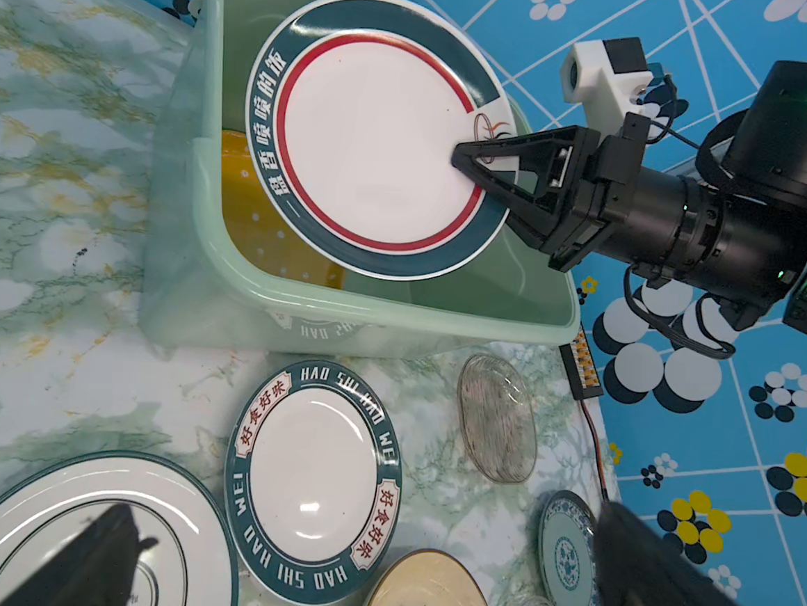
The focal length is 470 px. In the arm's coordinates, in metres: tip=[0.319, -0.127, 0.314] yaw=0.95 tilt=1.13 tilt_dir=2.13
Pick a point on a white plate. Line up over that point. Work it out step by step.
White plate: at (183, 594)
Going straight down, the gripper lands at: (59, 543)
Gap right in the image ≈ 0.083 m
Gap up in the image ≈ -0.029 m
Image right, in the arm's axes = (cos(yaw), sin(yaw)) = (cos(0.95), sin(0.95)) = (0.582, 0.813)
Image up, in the arm's axes = (-sin(yaw), cos(yaw)) = (-0.813, 0.582)
Move = gap right × image right + gap up × image up = 0.083 × (0.582, 0.813) + (-0.029) × (-0.813, 0.582) = (0.072, 0.051) m
Target = tip + move = (0.319, -0.127) + (0.072, 0.051) = (0.391, -0.076) m
Distance to move = √(0.072² + 0.051²) = 0.088 m
Lined up before moving (within 0.02 m)? 0.088 ≥ 0.02, so no
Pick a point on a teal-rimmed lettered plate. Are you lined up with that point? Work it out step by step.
Teal-rimmed lettered plate: at (313, 478)
Going straight down, the gripper lands at: (59, 543)
Gap right in the image ≈ 0.186 m
Gap up in the image ≈ 0.046 m
Image right, in the arm's axes = (cos(yaw), sin(yaw)) = (cos(0.95), sin(0.95)) = (0.582, 0.813)
Image up, in the arm's axes = (-sin(yaw), cos(yaw)) = (-0.813, 0.582)
Move = gap right × image right + gap up × image up = 0.186 × (0.582, 0.813) + 0.046 × (-0.813, 0.582) = (0.071, 0.178) m
Target = tip + move = (0.319, -0.127) + (0.071, 0.178) = (0.390, 0.051) m
Distance to move = √(0.071² + 0.178²) = 0.192 m
Lined up (within 0.02 m)? 0.192 ≥ 0.02, so no
